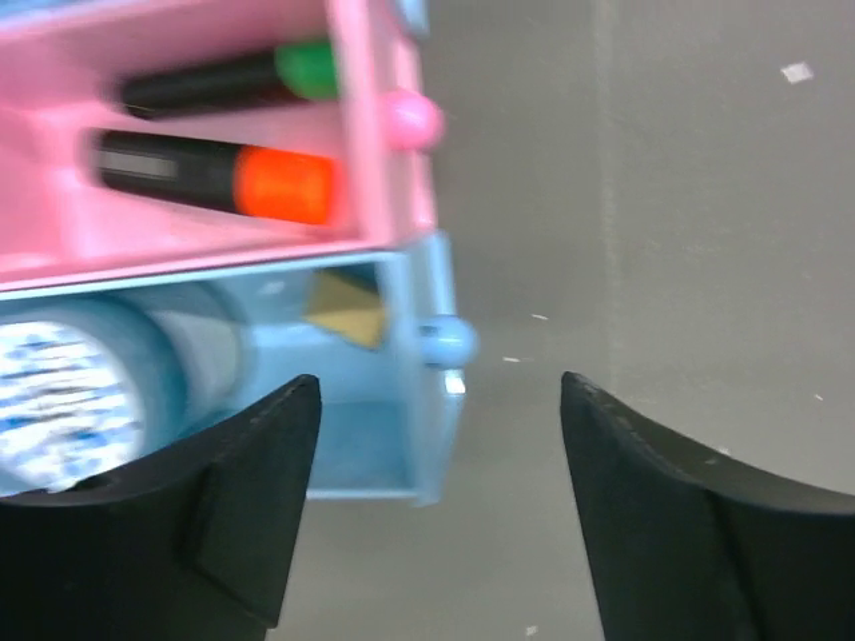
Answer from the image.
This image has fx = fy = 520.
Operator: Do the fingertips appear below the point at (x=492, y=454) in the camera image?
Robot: No.
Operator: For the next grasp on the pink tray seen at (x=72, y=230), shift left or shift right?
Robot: The pink tray seen at (x=72, y=230)? left.
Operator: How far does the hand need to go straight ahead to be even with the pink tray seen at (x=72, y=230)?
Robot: It's 4 inches.
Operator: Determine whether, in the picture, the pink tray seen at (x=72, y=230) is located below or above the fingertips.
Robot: The pink tray seen at (x=72, y=230) appears above the fingertips in the picture.
